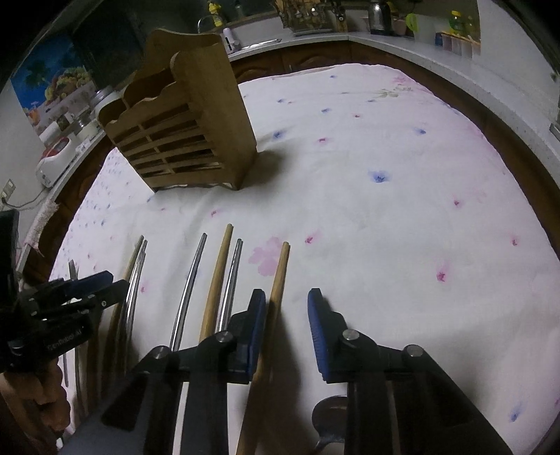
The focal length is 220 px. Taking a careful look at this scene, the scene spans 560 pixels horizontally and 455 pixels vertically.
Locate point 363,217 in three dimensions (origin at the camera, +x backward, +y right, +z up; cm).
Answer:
(-14.8, 5.7, 1.6)

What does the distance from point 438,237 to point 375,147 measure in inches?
4.41

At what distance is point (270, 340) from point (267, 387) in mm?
30

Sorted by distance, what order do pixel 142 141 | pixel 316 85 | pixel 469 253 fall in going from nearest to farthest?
pixel 469 253, pixel 142 141, pixel 316 85

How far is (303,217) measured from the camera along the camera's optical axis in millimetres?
161

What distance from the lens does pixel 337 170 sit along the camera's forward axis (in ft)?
0.591

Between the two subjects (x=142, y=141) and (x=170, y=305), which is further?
(x=142, y=141)

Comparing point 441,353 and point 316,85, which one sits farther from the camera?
point 316,85

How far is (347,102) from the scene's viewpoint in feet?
0.835

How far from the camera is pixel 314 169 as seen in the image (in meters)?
0.188

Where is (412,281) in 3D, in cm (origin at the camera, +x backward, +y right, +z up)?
(-11.5, 8.0, -2.6)

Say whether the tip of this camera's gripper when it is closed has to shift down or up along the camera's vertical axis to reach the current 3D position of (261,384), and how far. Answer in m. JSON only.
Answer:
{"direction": "down", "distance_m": 0.048}

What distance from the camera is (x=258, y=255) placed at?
0.501ft

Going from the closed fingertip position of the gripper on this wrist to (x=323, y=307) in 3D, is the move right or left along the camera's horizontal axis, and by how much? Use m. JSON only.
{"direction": "right", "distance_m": 0.019}

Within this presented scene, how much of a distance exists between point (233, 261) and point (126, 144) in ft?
0.599

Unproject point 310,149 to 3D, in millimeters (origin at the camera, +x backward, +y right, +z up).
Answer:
(-206, 27, 92)

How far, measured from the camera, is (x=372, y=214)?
0.485 ft

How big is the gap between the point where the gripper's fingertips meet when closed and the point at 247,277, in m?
0.033

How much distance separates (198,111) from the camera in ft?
0.437

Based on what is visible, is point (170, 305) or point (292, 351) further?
point (170, 305)

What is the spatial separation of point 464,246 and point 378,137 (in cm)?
14.2

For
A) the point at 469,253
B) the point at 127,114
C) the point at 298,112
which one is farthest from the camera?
the point at 298,112

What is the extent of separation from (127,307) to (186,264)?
3.12 inches

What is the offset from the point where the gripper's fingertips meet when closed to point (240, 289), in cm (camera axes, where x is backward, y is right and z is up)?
(-1.3, -3.0, 0.3)

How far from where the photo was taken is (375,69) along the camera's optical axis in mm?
311

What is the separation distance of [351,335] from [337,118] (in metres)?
0.247

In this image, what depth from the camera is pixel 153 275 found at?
167 millimetres
